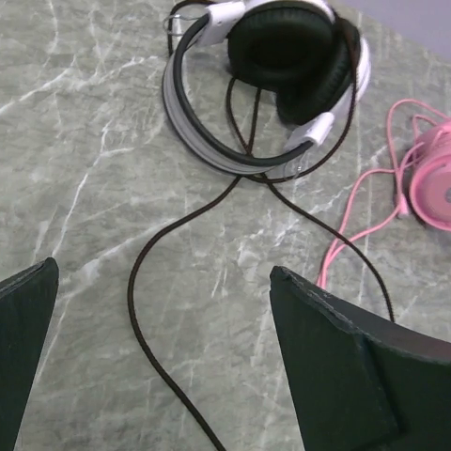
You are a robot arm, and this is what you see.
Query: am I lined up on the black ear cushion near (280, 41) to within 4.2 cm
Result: nope
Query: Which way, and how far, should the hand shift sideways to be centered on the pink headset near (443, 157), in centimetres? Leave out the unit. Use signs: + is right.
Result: 30.5
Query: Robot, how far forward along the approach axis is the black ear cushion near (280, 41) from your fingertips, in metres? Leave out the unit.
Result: 0.259
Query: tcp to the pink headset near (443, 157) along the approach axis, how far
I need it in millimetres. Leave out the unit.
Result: 248
